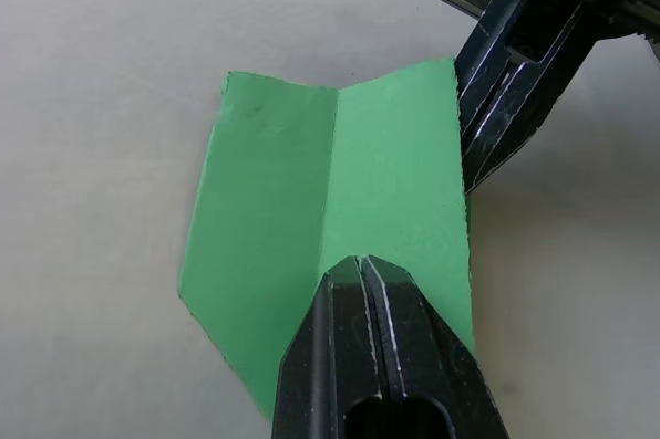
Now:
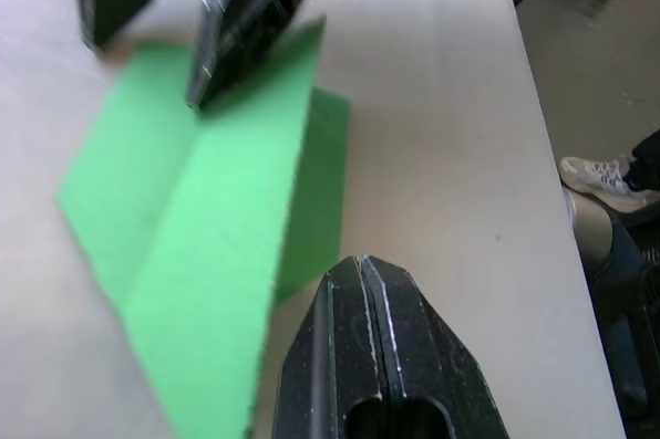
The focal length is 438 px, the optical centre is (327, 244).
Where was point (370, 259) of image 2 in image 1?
on the gripper
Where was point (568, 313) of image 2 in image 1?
out of view
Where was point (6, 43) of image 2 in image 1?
[200, 114]
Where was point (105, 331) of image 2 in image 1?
out of view
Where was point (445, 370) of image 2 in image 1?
on the gripper
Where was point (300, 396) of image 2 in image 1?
on the gripper
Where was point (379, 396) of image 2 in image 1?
on the gripper
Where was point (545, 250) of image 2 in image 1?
out of view
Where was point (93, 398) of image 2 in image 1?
out of view
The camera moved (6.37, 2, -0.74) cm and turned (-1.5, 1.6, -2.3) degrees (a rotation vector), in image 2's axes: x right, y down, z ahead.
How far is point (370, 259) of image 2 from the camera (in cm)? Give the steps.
Same point in image 1: it moves with the camera, so can't triangulate
Depth ≈ 8.2 cm
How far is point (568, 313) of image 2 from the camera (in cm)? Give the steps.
Same point in image 1: out of view, so can't triangulate
Depth ≈ 13.3 cm
